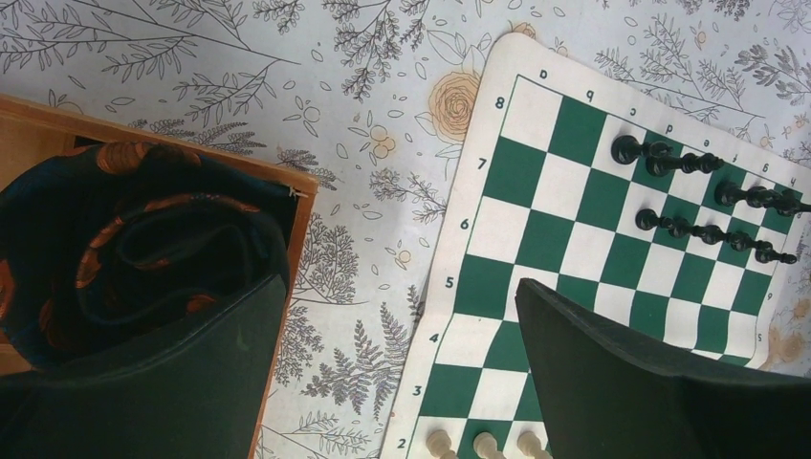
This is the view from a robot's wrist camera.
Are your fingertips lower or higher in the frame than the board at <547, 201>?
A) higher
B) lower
B)
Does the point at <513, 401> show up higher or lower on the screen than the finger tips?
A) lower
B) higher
A)
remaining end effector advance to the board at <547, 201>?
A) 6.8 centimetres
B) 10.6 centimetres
B)
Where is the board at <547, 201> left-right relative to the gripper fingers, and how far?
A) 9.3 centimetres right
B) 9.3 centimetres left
A)
